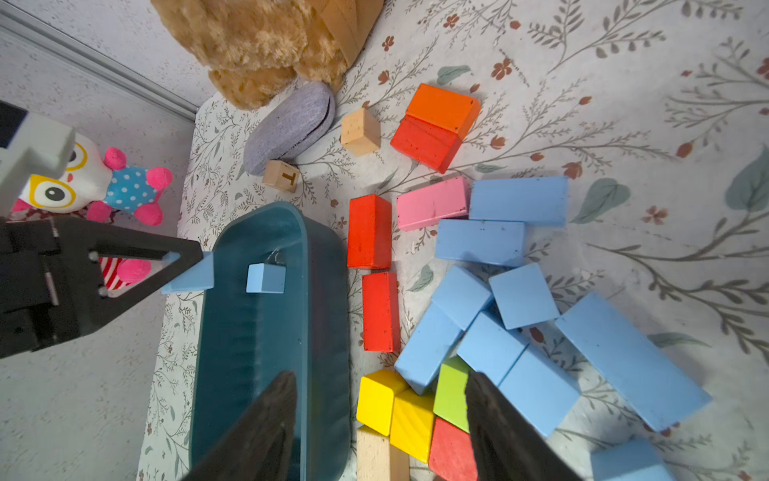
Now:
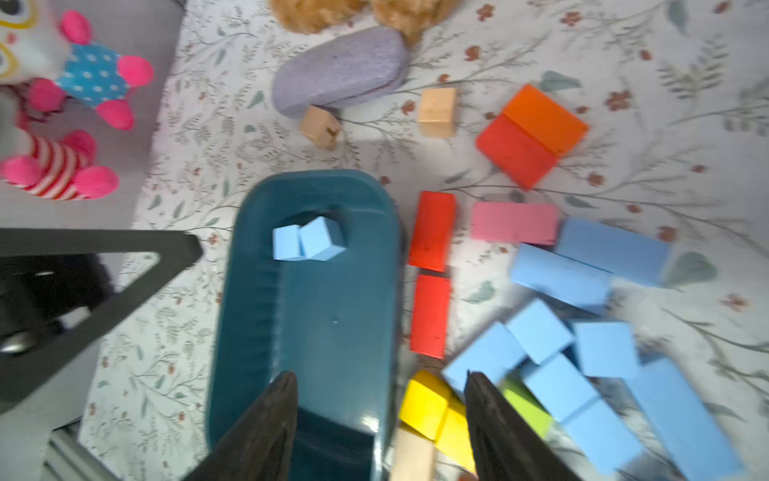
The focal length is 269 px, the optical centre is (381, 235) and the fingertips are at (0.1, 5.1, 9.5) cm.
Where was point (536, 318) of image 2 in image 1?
[457, 285]
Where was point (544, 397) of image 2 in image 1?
[475, 363]
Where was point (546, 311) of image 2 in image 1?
[463, 274]
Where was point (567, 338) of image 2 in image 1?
[486, 296]
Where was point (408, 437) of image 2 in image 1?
[366, 437]
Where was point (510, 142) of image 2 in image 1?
[416, 135]
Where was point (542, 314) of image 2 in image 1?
[461, 279]
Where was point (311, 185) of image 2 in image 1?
[261, 224]
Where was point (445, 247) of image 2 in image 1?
[384, 245]
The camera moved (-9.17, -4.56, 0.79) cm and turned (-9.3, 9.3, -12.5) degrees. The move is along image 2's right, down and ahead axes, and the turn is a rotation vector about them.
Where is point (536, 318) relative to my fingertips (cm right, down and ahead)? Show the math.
In image 1: (457, 285)
Lens distortion: small
Without the rotation = (457, 285) rotated by (9.3, -9.3, 12.5) degrees = (403, 250)
Shift in x = 403 - 536 = -133 px
Pixels from centre = 403 - 381 = 22 px
Depth = (focal length · move right - pixels from centre · move ahead) / shift = (269 · (-9.17) - 22 · 0.79) / (-133) = (-2466.73 - 17.38) / (-133) = -2484.11 / (-133) = 18.7 cm
Right of the camera ≈ 10.8 cm
Down from the camera ≈ 5.4 cm
Offset = (right, down, depth) - fingertips = (10.8, 5.4, 18.7) - (0.1, 5.1, 9.5) = (10.7, 0.3, 9.2) cm
Is that point where the fingertips would close? no
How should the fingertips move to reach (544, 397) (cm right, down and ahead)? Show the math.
In image 1: (475, 363)
Lens distortion: small
Without the rotation = (475, 363) rotated by (9.3, -9.3, 12.5) degrees = (402, 321)
Shift in x = 402 - 544 = -142 px
Pixels from centre = 402 - 381 = 21 px
Depth = (focal length · move right - pixels from centre · move ahead) / shift = (269 · (-9.17) - 21 · 0.79) / (-142) = (-2466.73 - 16.59) / (-142) = -2483.32 / (-142) = 17.5 cm
Right of the camera ≈ 10.6 cm
Down from the camera ≈ 9.8 cm
Offset = (right, down, depth) - fingertips = (10.6, 9.8, 17.5) - (0.1, 5.1, 9.5) = (10.5, 4.7, 8.0) cm
Is that point where the fingertips would close? no
